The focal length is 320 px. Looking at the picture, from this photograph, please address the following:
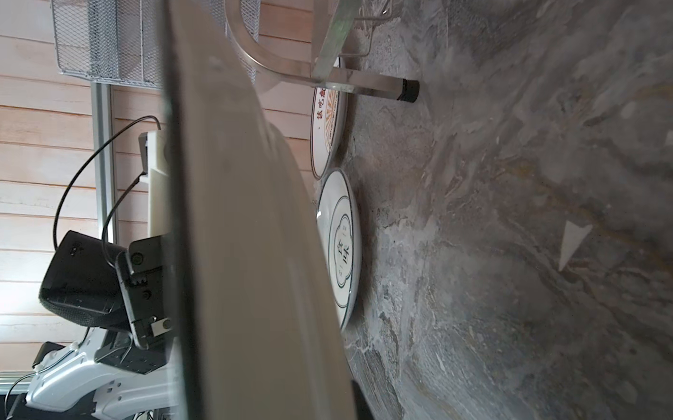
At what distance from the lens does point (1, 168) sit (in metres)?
0.575

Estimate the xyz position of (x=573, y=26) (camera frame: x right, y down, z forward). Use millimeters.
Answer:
(92, -67, 135)

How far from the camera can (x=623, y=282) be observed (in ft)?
0.368

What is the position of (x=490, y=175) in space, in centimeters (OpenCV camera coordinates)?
(7.9, -1.6, 17.4)

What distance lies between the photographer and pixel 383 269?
29.9cm

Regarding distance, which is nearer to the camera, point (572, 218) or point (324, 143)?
point (572, 218)

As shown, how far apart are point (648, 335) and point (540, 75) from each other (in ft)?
0.332

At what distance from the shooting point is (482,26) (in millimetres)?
187

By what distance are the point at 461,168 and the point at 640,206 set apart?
9.3 cm

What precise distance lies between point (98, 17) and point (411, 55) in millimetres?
535

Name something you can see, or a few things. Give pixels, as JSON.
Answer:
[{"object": "plate", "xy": [249, 235]}]

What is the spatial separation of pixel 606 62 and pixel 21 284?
0.942 metres

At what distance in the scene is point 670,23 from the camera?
105mm

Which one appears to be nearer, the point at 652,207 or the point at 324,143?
the point at 652,207

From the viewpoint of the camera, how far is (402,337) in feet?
0.841

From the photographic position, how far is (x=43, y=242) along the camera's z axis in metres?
0.624

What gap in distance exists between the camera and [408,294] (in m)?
0.250

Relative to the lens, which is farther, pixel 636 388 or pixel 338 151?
pixel 338 151
